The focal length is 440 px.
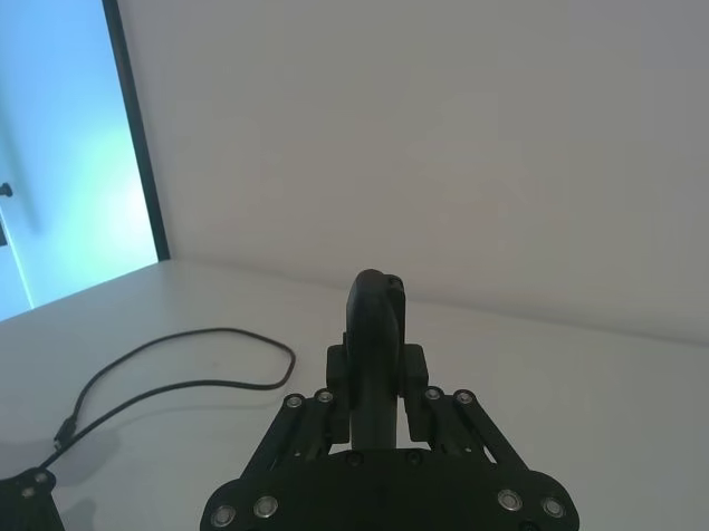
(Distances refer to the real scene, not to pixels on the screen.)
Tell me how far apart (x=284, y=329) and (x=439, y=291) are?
0.743 feet

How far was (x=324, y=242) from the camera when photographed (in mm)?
687

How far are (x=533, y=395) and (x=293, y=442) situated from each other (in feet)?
1.12

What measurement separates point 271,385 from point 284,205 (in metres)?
0.34

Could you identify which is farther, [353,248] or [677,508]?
[353,248]

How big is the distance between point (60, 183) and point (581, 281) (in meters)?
1.13

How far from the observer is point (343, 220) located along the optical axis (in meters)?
0.65

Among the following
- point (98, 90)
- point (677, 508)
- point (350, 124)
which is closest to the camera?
point (677, 508)

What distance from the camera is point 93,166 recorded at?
0.95 meters

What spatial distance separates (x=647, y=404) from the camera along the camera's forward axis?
0.39 metres

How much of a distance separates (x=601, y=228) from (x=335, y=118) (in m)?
0.36

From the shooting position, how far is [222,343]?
0.52 meters

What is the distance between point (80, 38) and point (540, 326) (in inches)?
37.43

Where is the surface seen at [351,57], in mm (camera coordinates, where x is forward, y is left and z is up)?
(555, 4, 265)

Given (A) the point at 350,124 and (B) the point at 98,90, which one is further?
(B) the point at 98,90

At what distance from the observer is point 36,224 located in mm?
1176

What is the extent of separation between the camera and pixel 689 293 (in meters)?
0.48

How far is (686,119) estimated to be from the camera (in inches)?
16.79

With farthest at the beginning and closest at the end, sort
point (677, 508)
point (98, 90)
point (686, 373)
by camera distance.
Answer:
point (98, 90), point (686, 373), point (677, 508)

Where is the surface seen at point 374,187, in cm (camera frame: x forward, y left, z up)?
(61.0, -2.8, 10.8)

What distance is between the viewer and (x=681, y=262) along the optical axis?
471 millimetres

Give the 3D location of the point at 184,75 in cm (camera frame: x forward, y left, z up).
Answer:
(69.1, 26.9, 30.2)

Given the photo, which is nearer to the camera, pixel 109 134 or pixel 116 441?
pixel 116 441
